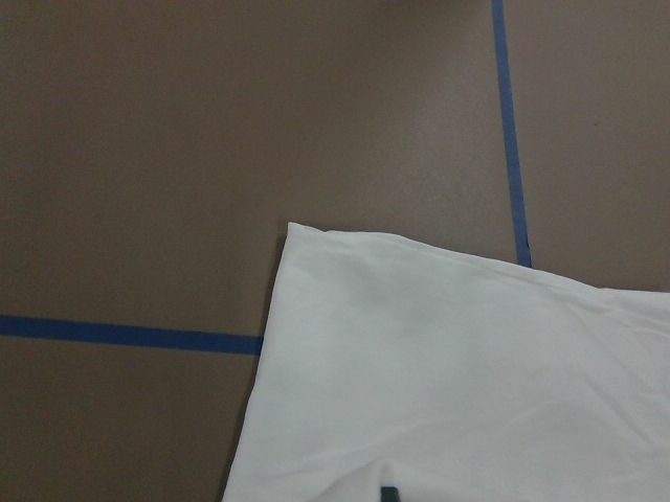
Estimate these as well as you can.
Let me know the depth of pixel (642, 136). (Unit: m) Approximately 0.382 metres.
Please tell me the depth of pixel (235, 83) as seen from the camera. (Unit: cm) The camera is 32.8 centimetres from pixel (235, 83).
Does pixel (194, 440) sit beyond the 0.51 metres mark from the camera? No
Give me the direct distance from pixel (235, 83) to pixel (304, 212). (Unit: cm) It comes to 10.4 centimetres.
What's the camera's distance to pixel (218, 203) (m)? 0.296 metres.
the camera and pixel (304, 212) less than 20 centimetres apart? No
